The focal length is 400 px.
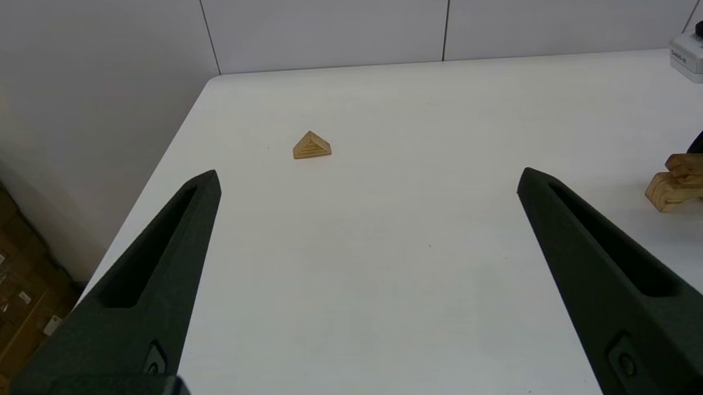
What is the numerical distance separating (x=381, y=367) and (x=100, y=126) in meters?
0.763

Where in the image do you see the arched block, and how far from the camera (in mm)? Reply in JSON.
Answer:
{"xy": [684, 192], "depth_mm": 381}

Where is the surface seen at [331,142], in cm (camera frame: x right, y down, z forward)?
(-2.7, -7.3, 52.6)

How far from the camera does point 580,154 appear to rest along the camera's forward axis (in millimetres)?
482

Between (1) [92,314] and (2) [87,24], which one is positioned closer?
(1) [92,314]

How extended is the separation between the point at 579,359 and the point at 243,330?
257 millimetres

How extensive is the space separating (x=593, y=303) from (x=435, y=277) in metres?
0.271

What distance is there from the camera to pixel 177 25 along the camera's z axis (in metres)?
0.656

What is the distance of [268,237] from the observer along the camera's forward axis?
400mm

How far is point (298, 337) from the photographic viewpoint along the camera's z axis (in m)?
0.315

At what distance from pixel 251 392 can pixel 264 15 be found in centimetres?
57.7

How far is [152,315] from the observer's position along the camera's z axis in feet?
0.239

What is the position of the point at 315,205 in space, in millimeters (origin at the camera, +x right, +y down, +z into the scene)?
(-40, 9, 433)

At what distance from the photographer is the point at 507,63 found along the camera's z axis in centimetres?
68.7

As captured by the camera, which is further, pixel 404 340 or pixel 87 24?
pixel 87 24

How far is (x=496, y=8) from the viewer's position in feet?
2.130

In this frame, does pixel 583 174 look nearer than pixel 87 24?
Yes

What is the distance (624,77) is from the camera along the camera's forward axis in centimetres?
63.0
